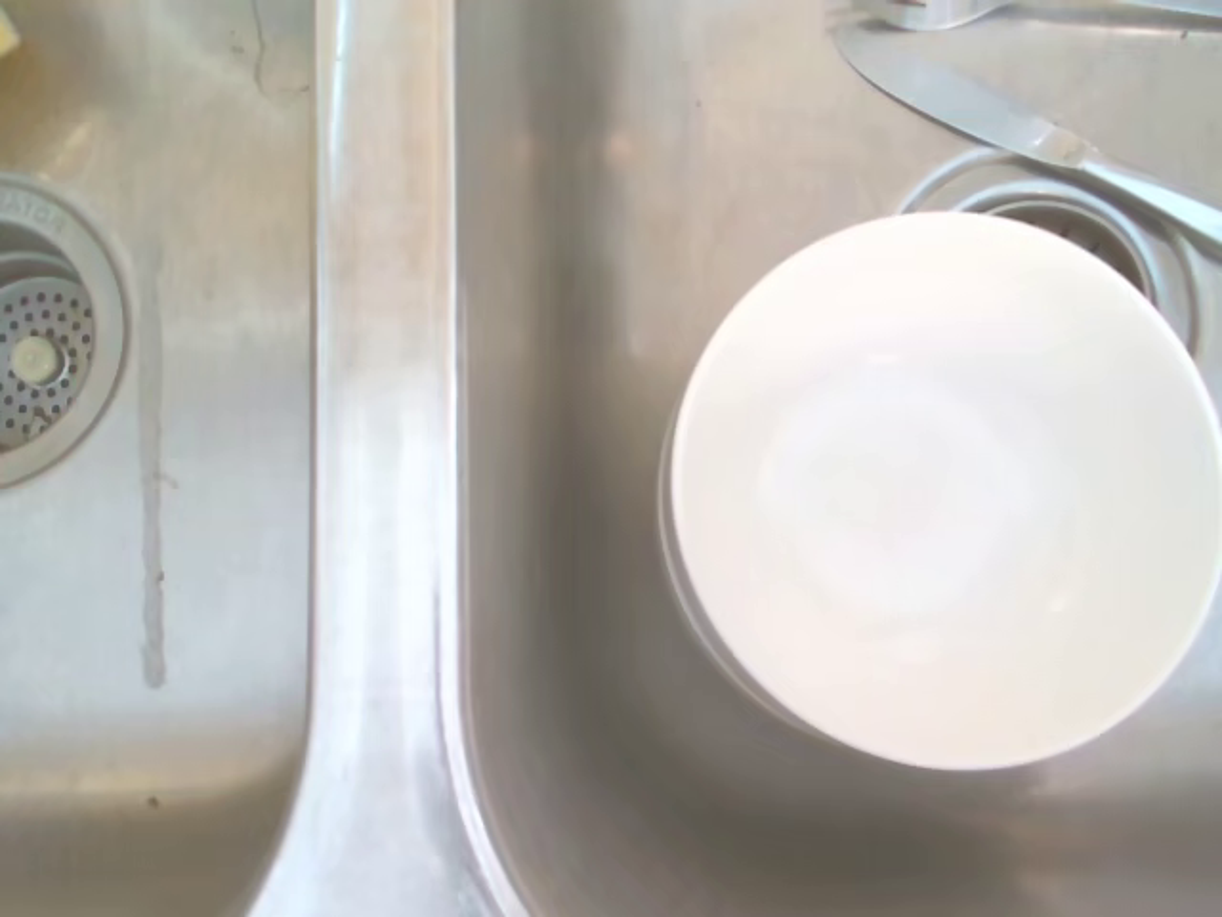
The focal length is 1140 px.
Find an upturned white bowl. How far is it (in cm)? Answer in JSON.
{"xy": [940, 488], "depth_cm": 34.4}
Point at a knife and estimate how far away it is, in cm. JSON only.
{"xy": [1012, 130], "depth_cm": 41.5}
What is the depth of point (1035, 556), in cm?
33.5
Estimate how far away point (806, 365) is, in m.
0.333
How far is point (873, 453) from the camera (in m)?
0.345
